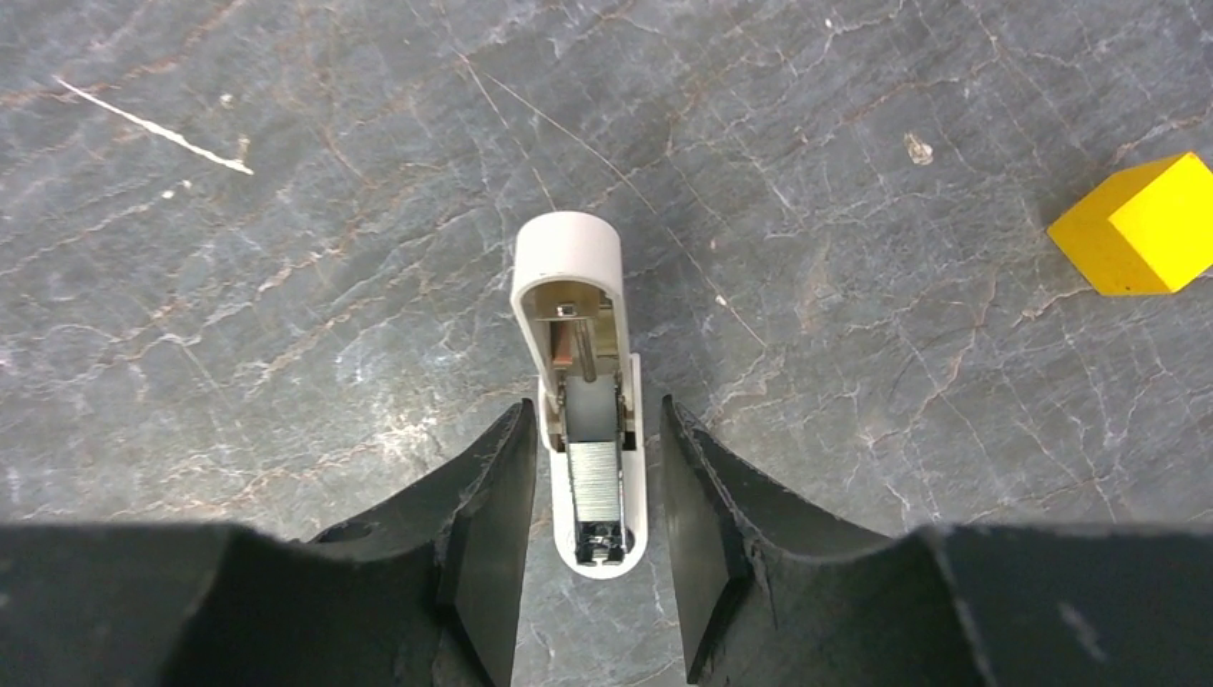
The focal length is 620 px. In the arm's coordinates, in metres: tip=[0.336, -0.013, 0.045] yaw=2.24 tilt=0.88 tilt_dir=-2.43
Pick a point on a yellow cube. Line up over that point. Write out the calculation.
Yellow cube: pixel (1135, 232)
Going straight down, the gripper lands at: (600, 408)
Offset right in the picture ≈ 0.133 m
Offset up in the picture ≈ 0.045 m
Picture right, in the arm's axes = (cos(yaw), sin(yaw)) = (cos(2.24), sin(2.24)) = (-0.620, 0.784)
Picture up, in the arm's axes = (-sin(yaw), cos(yaw)) = (-0.784, -0.620)
Move = offset right * picture right + offset up * picture up = 0.133 * (-0.620, 0.784) + 0.045 * (-0.784, -0.620) = (-0.118, 0.076) m
Target = tip + move = (0.336, -0.013) + (-0.118, 0.076) = (0.218, 0.063) m
Length of the move = sqrt((-0.118)^2 + 0.076^2) = 0.140 m
Already lined up (within 0.02 m)? 0.140 >= 0.02, so no
